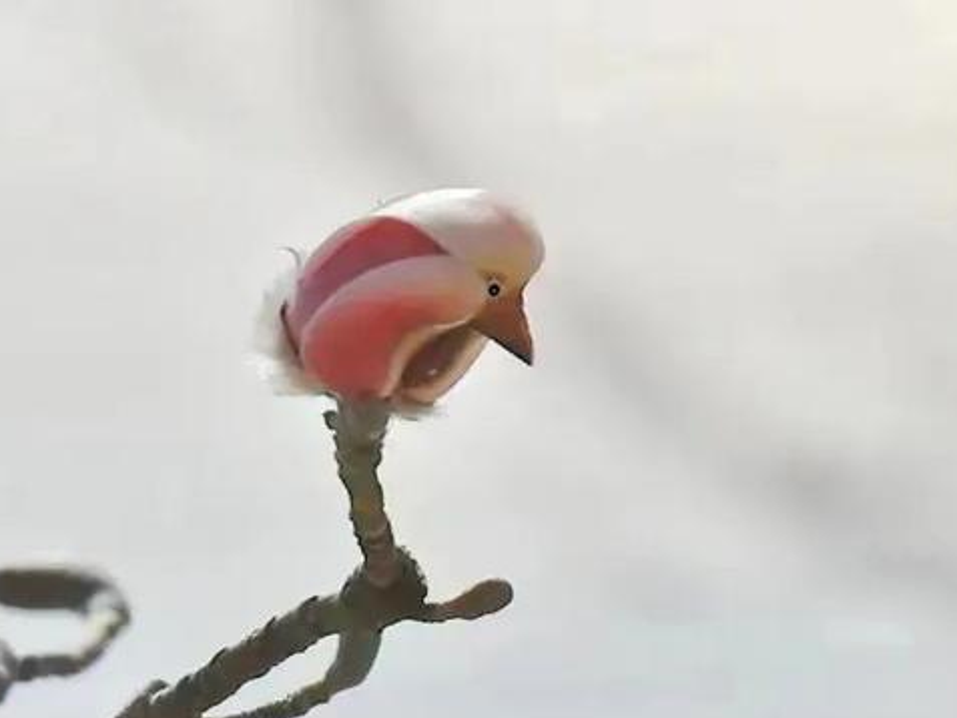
- How wide must the gripper open to fit around the bird-shaped figure located at <406, 299> in inches? Format: JSON
- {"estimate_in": 1.8}
- What's the span of the bird-shaped figure located at <406, 299> along its longest direction in inches? Format: JSON
- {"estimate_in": 2.8}
